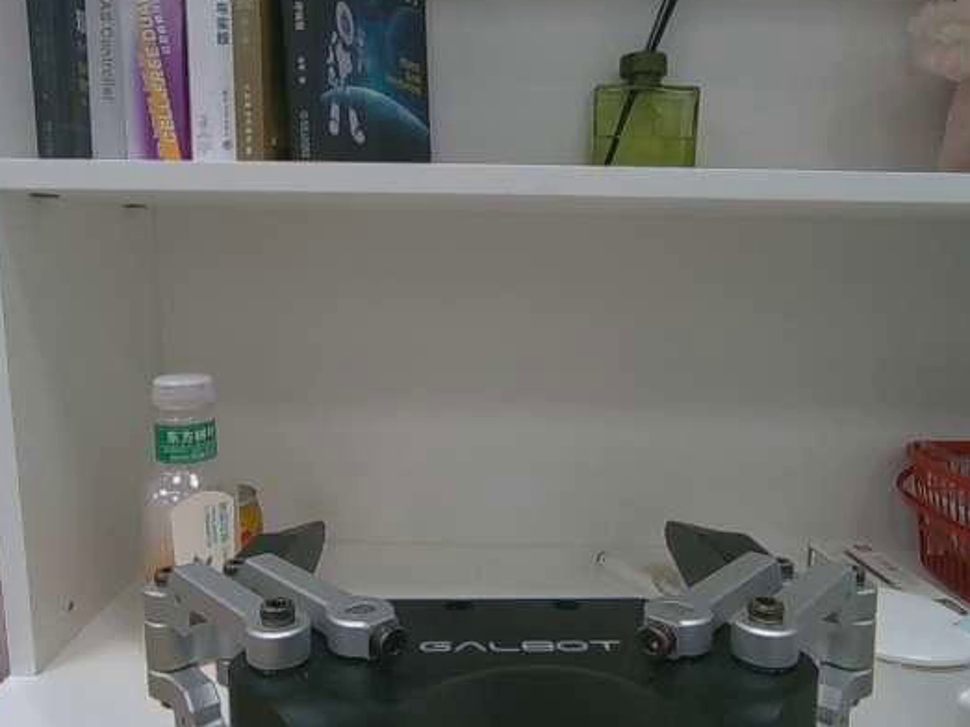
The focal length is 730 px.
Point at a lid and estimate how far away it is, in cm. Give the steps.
Location: (178, 390)
Edges: (153, 391), (214, 391)
Size in the image = 214 - 153 = 61 px
Physical size ≈ 3.8 cm
Distance from the camera = focal length × physical size / size in the image = 730 × 3.8 / 61 = 45.5 cm
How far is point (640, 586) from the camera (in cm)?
61.1
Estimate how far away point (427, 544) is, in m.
0.70
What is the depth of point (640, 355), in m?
0.68
